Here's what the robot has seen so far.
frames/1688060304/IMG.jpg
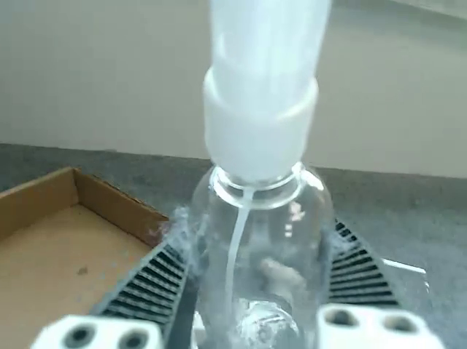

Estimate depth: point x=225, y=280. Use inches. 4.3 inches.
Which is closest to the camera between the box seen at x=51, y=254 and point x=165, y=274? Point x=165, y=274.
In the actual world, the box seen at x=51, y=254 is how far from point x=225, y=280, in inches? 9.3 inches.
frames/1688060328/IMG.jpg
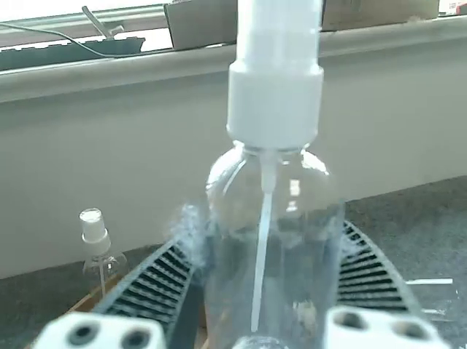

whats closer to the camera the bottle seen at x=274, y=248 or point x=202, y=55 The bottle seen at x=274, y=248.
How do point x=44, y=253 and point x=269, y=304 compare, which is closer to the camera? Point x=269, y=304.
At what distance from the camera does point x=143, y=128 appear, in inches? 16.9 inches.
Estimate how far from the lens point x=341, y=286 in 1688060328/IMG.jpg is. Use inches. 3.6 inches.
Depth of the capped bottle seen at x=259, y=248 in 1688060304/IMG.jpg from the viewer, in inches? 4.1 inches.
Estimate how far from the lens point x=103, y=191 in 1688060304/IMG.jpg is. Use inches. 12.6 inches.
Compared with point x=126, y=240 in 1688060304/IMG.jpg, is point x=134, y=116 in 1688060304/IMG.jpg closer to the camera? No.
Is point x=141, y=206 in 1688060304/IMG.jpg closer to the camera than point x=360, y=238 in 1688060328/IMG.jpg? No.
